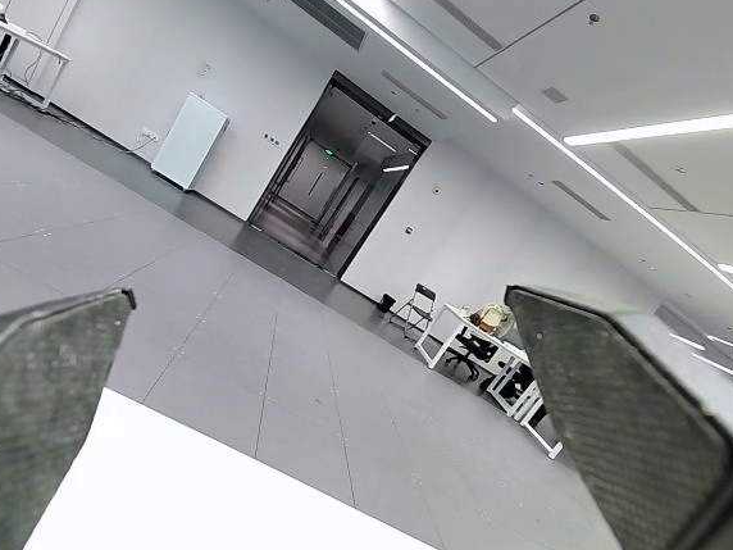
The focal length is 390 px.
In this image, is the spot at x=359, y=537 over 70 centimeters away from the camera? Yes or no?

No

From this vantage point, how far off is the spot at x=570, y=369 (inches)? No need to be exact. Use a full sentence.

Looking through the camera, the spot at x=570, y=369 is about 3 inches away.

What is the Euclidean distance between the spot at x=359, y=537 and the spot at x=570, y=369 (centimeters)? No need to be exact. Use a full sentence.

The real-world distance between the spot at x=359, y=537 and the spot at x=570, y=369 is approximately 43 centimeters.

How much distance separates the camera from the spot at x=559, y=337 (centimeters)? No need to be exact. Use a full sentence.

In this image, the depth of the spot at x=559, y=337 is roughly 8 centimeters.

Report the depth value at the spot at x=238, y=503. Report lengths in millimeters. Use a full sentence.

The spot at x=238, y=503 has a depth from the camera of 357 millimeters.

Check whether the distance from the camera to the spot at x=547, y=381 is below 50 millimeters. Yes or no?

No

